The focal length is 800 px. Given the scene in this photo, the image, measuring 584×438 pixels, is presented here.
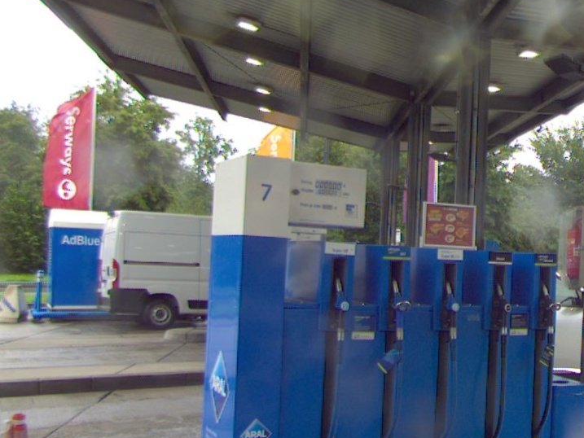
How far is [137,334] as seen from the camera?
15.8m

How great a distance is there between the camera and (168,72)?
71.2ft

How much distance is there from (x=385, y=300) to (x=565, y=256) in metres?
1.88

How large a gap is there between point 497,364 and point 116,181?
40.0 metres

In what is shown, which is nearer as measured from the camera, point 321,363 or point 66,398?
point 321,363

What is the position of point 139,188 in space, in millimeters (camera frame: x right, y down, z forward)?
(-7888, -1547, 46633)

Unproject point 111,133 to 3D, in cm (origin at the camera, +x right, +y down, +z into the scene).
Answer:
(-938, -441, 4734)

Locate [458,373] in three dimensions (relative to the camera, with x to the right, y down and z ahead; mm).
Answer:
(1106, 992, 5252)

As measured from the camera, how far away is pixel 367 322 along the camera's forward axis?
5031 mm

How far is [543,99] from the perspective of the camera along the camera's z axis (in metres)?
19.1

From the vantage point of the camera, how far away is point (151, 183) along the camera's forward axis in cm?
4481

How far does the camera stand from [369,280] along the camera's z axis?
516cm

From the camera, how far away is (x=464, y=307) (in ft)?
17.3

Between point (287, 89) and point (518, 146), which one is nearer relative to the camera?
point (287, 89)

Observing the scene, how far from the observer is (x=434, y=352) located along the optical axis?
207 inches

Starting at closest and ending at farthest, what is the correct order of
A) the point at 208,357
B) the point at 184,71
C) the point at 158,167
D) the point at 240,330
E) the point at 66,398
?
1. the point at 240,330
2. the point at 208,357
3. the point at 66,398
4. the point at 184,71
5. the point at 158,167

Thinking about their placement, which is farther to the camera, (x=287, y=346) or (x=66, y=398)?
(x=66, y=398)

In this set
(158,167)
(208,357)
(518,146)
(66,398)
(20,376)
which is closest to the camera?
(208,357)

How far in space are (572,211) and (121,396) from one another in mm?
5124

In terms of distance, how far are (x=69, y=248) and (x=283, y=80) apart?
6305 millimetres

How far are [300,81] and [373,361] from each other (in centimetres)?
1415

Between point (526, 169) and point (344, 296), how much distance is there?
6068 cm

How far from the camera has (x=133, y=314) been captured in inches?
779
